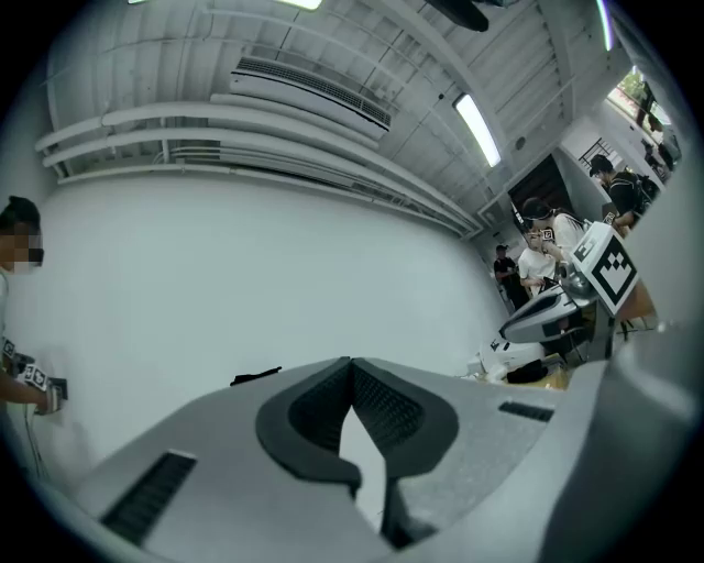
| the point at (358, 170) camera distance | 135.7 cm. |
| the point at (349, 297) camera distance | 105.3 cm. |
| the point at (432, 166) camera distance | 181.8 cm. |
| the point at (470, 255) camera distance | 292.1 cm. |
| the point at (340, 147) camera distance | 113.3 cm. |
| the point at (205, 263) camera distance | 72.2 cm. |
